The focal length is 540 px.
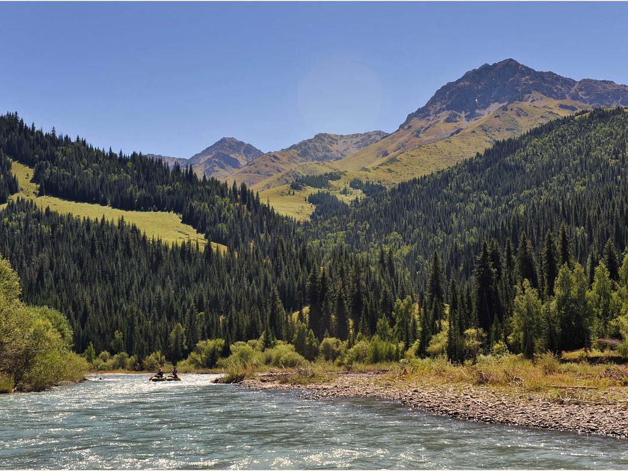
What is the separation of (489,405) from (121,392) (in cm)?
4874

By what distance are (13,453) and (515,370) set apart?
49871mm

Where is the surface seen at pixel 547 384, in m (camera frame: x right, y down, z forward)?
(20.87, 13.35, 48.12)

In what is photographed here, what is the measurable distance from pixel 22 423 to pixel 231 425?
51.8 ft

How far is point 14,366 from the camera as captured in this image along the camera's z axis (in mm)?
63750

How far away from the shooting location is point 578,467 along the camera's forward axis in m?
26.2

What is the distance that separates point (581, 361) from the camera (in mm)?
67255

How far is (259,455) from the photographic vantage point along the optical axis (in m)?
30.3

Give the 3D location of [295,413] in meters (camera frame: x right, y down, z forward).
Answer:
(-1.59, 15.61, 47.84)

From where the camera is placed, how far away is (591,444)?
31.3 meters

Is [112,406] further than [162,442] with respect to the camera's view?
Yes

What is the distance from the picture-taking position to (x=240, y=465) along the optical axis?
92.5 ft

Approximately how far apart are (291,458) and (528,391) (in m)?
27.0

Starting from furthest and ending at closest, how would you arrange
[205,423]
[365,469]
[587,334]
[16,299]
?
[587,334] → [16,299] → [205,423] → [365,469]

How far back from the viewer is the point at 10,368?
6389cm

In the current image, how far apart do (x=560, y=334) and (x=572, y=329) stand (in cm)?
208

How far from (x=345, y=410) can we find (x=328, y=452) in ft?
61.3

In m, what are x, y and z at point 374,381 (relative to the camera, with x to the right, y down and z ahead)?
(8.14, 19.59, 72.57)

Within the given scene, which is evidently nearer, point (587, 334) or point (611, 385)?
point (611, 385)

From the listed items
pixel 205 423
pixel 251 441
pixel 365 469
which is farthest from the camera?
pixel 205 423

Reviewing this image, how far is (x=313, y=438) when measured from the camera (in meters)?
35.1

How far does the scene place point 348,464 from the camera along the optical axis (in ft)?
92.0
